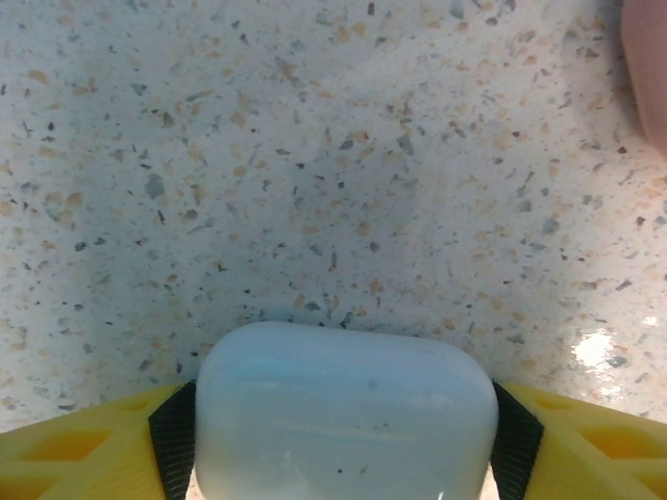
Any idea how far the point at (445, 221) is from the white charging case seen at (346, 411)?
about 4.4 cm
Depth reading at the white charging case seen at (346, 411)?
about 7.3 cm
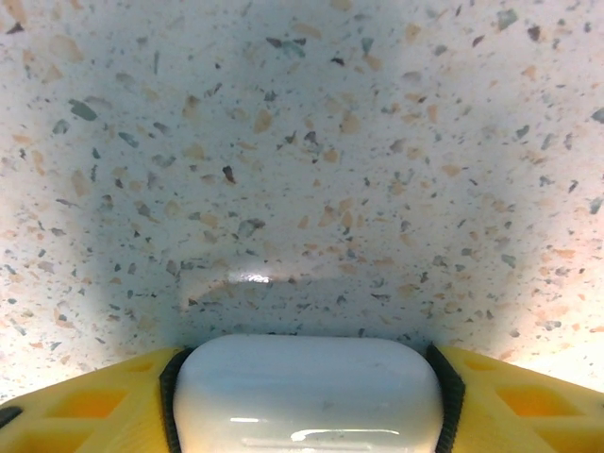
Any idea how far the speckled table seen at (302, 142) is from the point at (446, 285)?
about 4.5 cm
Depth reading at the speckled table seen at (302, 142)?
about 7.1 cm
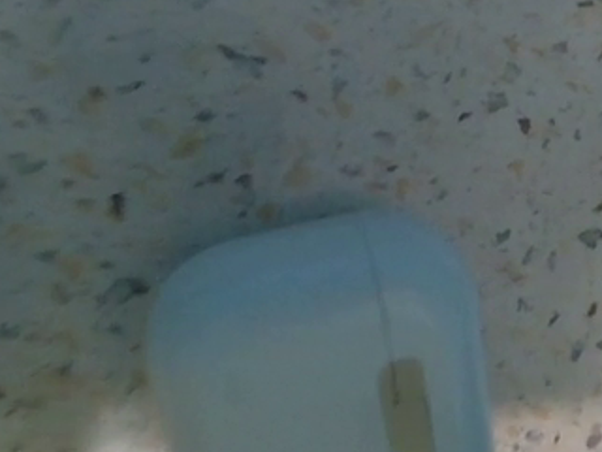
Any idea how far the point at (303, 40) is from the closed white charging case seen at (328, 419)?
about 5.1 cm
Depth reading at the closed white charging case seen at (328, 419)?
about 9.3 cm
